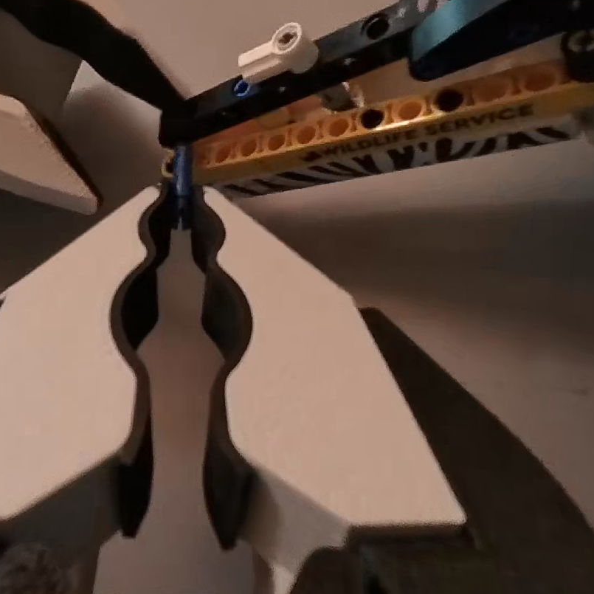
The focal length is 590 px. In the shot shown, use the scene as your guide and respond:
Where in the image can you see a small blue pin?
[180,184]

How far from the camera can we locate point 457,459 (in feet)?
0.255

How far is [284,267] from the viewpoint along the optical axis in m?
0.104

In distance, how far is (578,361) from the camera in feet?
0.544

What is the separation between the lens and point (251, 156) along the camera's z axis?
0.147 metres

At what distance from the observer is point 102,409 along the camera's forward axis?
0.074m

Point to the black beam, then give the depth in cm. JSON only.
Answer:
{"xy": [288, 88], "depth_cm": 13.2}

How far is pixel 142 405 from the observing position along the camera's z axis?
7.7 cm

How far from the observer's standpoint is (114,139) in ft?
0.690

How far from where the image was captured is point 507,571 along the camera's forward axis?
6.8 cm

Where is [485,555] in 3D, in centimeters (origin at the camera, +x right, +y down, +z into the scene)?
(1.8, 2.6, 6.9)
